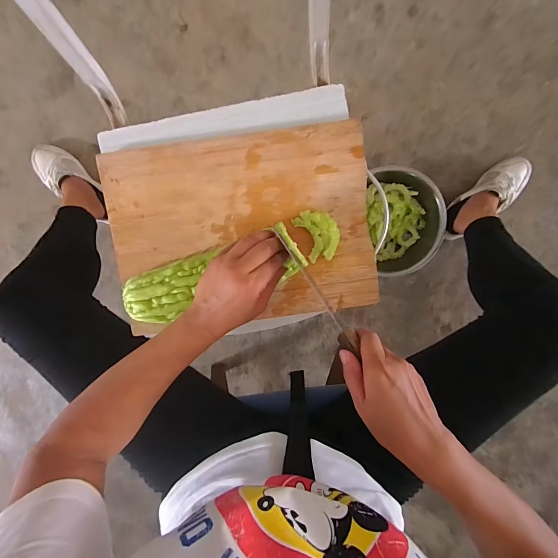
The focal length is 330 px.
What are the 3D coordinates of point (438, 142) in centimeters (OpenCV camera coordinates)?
(38.1, -32.6, 77.8)

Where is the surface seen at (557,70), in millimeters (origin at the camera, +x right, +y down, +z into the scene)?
(638, -477, 743)

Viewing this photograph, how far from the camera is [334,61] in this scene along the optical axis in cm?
74.2

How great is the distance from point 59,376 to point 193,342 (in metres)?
0.218

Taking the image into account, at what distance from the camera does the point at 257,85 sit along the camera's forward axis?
79.3 cm

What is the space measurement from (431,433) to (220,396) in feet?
1.074

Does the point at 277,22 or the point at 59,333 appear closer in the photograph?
the point at 59,333

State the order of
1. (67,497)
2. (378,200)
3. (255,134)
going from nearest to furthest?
(67,497) < (255,134) < (378,200)

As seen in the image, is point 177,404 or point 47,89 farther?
point 47,89

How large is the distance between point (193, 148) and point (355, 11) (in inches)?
23.60

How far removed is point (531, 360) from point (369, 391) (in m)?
0.253

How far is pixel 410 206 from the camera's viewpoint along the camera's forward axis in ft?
2.450

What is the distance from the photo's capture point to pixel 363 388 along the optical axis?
12.66 inches

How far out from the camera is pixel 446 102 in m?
0.762

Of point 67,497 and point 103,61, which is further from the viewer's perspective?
point 103,61

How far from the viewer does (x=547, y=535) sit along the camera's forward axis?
292 millimetres

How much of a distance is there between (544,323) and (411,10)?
73.9 centimetres

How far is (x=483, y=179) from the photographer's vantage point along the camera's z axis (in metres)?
0.750

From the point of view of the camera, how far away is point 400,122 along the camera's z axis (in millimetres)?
768

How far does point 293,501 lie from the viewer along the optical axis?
0.279 metres

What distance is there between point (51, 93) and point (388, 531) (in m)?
1.039

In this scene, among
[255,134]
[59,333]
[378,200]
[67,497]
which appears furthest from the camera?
[378,200]

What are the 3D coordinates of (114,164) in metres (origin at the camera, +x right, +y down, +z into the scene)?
(-0.209, -0.145, 0.426)
